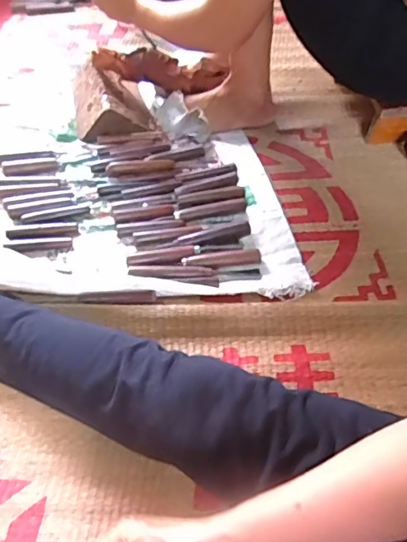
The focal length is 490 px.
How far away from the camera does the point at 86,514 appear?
0.522 m

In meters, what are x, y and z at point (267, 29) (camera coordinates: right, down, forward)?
(0.096, -0.364, 0.734)

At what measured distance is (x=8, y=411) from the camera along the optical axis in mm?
589

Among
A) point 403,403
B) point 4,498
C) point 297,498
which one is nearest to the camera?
point 297,498

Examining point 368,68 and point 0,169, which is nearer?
point 368,68

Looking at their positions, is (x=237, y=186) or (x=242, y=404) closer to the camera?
(x=242, y=404)

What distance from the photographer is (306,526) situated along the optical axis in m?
0.370

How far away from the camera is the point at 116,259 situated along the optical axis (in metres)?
0.713

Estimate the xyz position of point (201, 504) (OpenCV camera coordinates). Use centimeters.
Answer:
(-0.2, 24.8, 52.5)

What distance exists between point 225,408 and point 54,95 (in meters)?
0.738

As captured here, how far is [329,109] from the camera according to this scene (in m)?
0.939

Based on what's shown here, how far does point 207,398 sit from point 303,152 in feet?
1.800

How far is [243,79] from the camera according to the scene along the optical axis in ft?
2.704

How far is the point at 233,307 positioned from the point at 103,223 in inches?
10.05

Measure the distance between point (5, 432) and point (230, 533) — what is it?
0.320m

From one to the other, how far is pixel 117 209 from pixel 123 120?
0.199 m

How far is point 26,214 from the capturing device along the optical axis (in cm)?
76.7

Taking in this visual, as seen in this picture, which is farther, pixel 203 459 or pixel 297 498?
pixel 203 459

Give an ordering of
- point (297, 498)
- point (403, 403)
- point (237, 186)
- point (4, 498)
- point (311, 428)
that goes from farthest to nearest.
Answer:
point (237, 186) → point (403, 403) → point (4, 498) → point (311, 428) → point (297, 498)

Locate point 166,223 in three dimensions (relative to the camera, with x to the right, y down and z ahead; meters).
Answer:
(-0.058, -0.074, 0.759)

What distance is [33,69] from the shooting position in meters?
1.030

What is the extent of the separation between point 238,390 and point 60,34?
0.966 metres

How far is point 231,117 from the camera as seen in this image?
90.4cm
